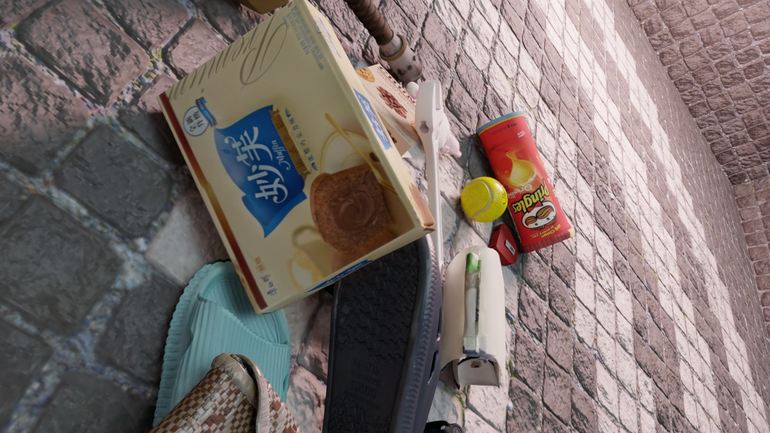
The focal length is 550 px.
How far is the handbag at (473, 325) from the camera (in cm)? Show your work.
Edge pixels: (471, 246), (475, 385)
Physical span parallel to the image plane ≈ 15.9 cm
Apparent span = √((475 − 471)² + (385 − 246)²) = 139 px
Distance = focal length × physical span / apparent span = 550 × 15.9 / 139 = 62.9 cm
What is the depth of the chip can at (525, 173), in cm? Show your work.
Edge pixels: (500, 116), (549, 245)
Physical span parallel to the image plane ≈ 22.2 cm
Apparent span = √((549 − 500)² + (245 − 116)²) = 138 px
Distance = focal length × physical span / apparent span = 550 × 22.2 / 138 = 88.5 cm
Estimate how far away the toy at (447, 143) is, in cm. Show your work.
Edge pixels: (407, 83), (460, 156)
Physical span parallel to the image plane ≈ 12.6 cm
Apparent span = √((460 − 407)² + (156 − 83)²) = 90 px
Distance = focal length × physical span / apparent span = 550 × 12.6 / 90 = 77.0 cm
